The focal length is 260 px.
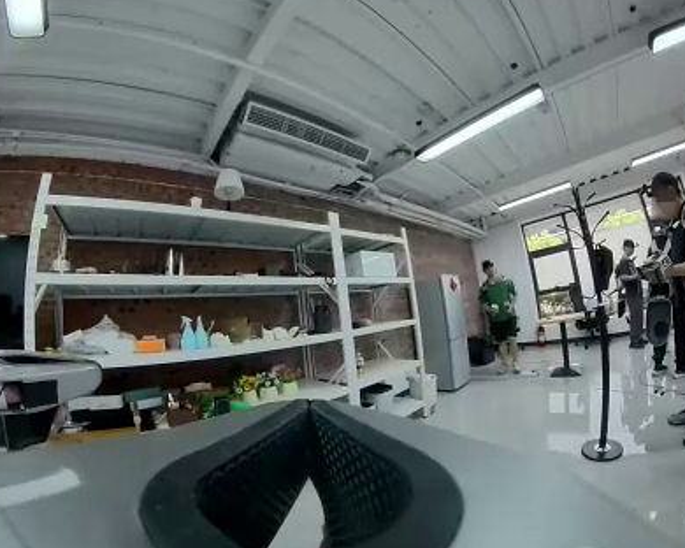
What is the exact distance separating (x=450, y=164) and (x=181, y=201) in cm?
306.2

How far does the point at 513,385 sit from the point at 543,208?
3.714m

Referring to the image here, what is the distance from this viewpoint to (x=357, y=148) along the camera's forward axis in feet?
7.497

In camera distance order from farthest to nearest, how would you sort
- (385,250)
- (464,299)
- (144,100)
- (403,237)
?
(464,299)
(385,250)
(403,237)
(144,100)

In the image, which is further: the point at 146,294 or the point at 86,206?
the point at 146,294

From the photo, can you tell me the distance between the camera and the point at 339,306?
1.933 meters

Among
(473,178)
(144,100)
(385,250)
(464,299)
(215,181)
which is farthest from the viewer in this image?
(464,299)

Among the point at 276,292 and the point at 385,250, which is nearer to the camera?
the point at 276,292

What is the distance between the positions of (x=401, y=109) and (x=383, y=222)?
1644mm

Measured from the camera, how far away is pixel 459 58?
1606mm

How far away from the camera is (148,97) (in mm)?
1462

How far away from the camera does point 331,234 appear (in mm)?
2018

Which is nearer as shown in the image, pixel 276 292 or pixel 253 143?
pixel 253 143

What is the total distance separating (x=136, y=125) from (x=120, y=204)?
1166 millimetres

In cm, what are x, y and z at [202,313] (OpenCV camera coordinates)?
(-105.3, 29.9, 184.0)

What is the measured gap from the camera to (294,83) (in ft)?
4.865

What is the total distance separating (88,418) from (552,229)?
682.7 cm

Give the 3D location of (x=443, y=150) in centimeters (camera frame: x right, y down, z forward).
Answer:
(87.8, -105.8, 213.8)

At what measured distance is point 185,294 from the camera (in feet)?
5.719

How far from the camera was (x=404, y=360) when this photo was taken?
2558 millimetres

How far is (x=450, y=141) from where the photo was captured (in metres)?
2.018

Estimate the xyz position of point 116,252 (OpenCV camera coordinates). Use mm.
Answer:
(-1590, -167, 1511)

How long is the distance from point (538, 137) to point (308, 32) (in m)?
2.800
